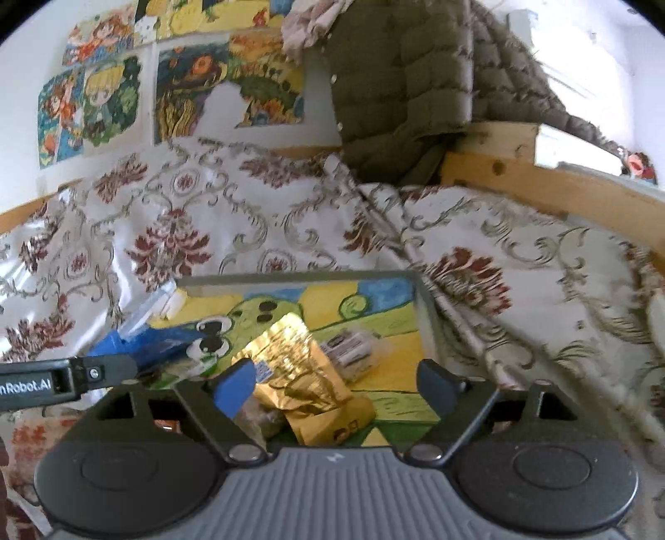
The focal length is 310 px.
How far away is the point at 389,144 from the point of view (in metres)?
0.62

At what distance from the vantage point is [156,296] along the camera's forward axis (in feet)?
1.21

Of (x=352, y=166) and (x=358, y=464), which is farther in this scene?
(x=352, y=166)

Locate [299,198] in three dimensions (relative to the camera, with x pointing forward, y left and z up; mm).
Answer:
(563, 70, 170)

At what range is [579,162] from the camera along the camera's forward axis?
1.291ft

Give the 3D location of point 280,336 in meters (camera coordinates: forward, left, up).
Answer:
(0.212, 0.039, -0.033)

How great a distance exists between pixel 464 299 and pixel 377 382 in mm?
129

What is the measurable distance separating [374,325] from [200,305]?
0.768ft

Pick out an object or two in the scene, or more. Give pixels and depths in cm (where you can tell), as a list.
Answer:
- small clear-wrapped snack [353,351]
- crumpled gold packet [299,374]: 21.1 cm

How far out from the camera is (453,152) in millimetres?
527

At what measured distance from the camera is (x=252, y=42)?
75.2cm

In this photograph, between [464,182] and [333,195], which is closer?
[464,182]

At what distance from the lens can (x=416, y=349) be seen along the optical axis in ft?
0.92

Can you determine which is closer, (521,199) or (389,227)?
(521,199)

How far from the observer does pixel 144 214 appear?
1.586ft

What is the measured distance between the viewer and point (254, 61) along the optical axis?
788mm

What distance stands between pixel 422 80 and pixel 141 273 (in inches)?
24.26

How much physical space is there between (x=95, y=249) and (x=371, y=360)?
49.5cm
